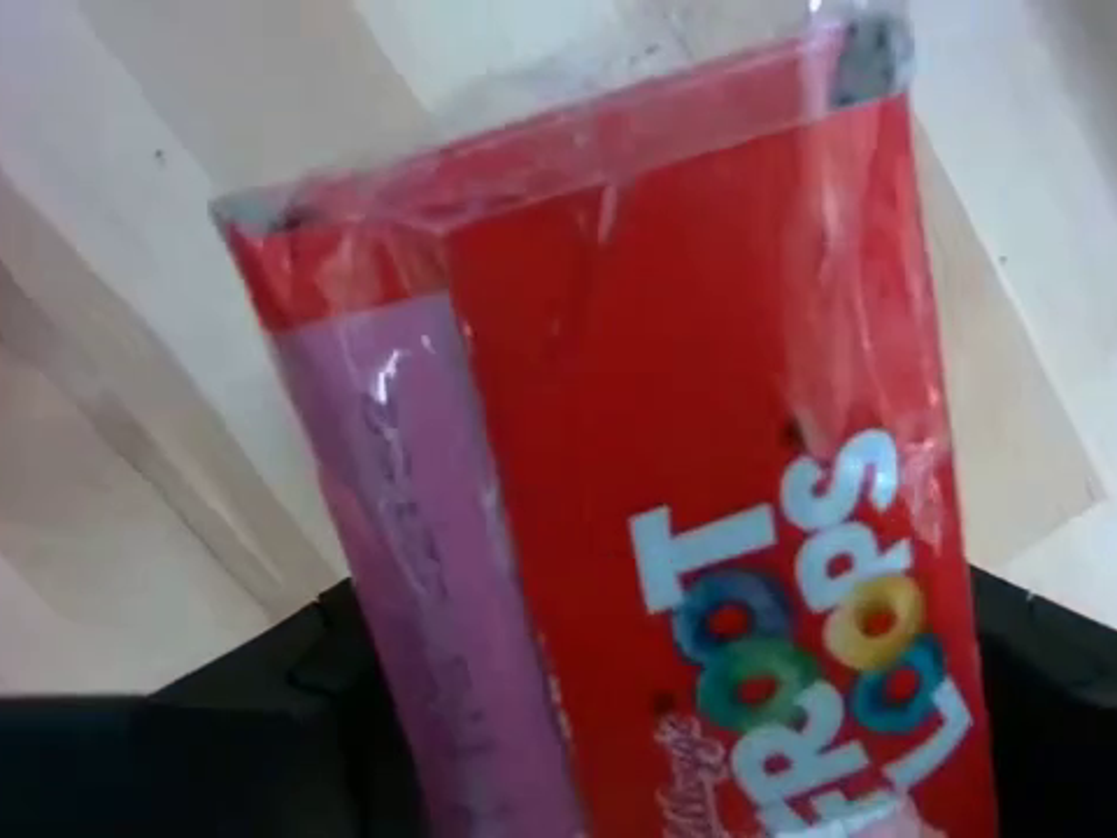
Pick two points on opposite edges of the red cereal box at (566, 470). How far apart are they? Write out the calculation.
True size ≈ 4.7 cm
Edge pixels: (329, 500), (946, 424)
Size in the image = √((946 - 329)² + (500 - 424)²) = 622 px
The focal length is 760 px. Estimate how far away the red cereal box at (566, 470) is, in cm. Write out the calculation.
Depth = focal length · true size / size in the image = 760 · 4.7 / 622 = 5.7 cm
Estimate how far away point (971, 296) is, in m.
0.172
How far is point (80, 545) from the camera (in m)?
0.167
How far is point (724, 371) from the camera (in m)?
0.055
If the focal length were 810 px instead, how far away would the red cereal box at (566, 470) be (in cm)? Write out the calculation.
Depth = focal length · true size / size in the image = 810 · 4.7 / 622 = 6.1 cm
